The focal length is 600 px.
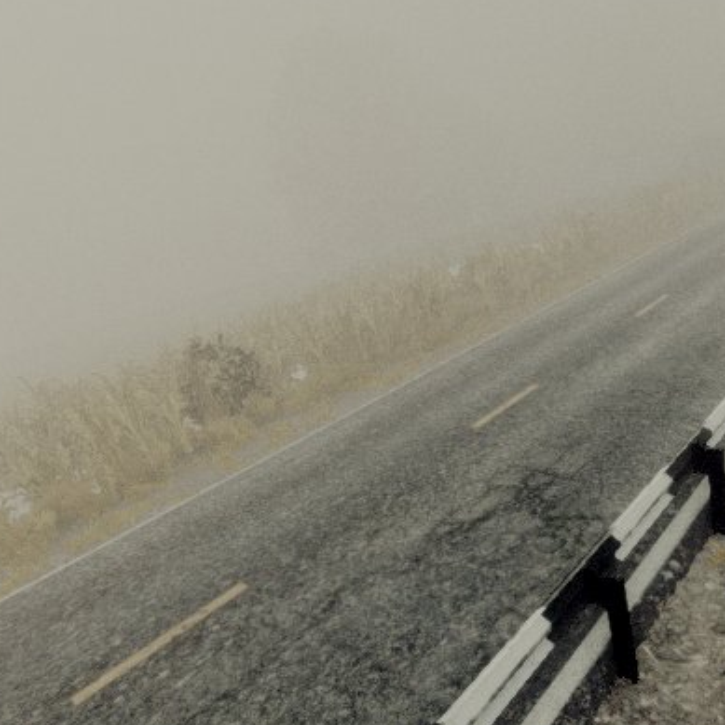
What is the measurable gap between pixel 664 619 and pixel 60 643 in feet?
19.4

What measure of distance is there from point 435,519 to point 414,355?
368 inches

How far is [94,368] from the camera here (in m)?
32.1

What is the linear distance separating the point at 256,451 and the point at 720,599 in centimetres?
897

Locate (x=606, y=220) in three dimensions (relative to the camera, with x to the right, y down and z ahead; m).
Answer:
(10.84, -6.16, 26.20)

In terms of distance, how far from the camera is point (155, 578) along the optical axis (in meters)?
7.12

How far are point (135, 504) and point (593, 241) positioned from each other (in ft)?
66.9

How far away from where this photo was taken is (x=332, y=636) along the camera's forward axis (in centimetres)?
498

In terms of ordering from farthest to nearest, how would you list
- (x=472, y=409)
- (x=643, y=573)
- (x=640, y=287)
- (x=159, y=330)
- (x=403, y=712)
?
(x=159, y=330)
(x=640, y=287)
(x=472, y=409)
(x=643, y=573)
(x=403, y=712)

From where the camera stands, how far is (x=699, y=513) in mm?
5201

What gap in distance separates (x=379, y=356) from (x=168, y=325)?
1211 inches

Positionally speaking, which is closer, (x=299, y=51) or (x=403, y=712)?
(x=403, y=712)

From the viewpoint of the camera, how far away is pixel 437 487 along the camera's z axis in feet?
23.6

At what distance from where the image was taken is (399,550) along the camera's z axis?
237 inches

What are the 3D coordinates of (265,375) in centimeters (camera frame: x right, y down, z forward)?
(-227, 41, 1511)

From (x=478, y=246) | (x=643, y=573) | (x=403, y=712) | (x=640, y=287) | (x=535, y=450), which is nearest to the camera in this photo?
(x=403, y=712)

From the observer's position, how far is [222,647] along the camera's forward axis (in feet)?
17.4

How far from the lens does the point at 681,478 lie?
4.90m

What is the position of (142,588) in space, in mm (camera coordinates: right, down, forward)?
(-2497, 2626, 6983)

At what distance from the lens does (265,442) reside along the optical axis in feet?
40.0

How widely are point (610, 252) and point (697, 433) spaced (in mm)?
20766

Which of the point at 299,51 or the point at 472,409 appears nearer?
the point at 472,409
